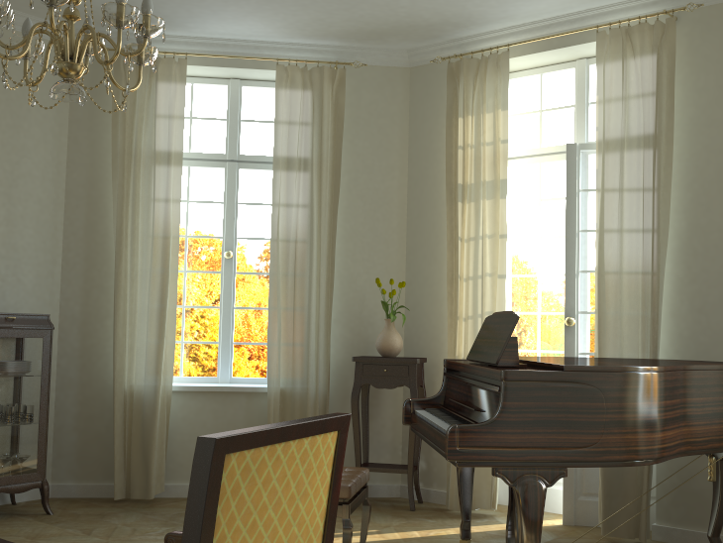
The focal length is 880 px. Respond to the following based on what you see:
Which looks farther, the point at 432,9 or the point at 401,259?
the point at 401,259

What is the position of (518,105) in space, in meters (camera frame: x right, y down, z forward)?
(1.24, -1.31, 6.91)

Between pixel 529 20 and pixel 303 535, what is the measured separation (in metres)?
4.97

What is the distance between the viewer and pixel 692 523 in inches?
217

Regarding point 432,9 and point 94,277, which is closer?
point 432,9

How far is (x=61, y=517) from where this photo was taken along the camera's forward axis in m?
6.08

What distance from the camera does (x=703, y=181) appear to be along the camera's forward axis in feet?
18.4

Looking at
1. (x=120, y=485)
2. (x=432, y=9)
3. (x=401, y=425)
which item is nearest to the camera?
(x=432, y=9)

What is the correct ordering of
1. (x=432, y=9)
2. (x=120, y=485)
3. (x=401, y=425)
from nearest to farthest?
1. (x=432, y=9)
2. (x=120, y=485)
3. (x=401, y=425)

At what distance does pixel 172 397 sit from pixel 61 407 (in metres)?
0.83

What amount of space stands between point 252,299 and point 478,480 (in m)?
2.37

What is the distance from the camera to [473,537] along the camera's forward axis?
565 centimetres

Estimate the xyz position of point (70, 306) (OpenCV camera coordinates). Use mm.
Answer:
(-2242, 272, 6885)

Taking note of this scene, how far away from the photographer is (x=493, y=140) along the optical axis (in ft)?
21.2

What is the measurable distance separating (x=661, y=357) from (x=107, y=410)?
4.12m

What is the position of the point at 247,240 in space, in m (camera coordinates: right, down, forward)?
(-0.95, -0.26, 7.35)

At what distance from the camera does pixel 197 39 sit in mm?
7004

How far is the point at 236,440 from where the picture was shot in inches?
75.7

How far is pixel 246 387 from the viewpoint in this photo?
691 centimetres

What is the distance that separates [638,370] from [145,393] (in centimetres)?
396

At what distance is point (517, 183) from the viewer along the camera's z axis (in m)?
6.87

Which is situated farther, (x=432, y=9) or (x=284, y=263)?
(x=284, y=263)

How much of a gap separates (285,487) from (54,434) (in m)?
5.16
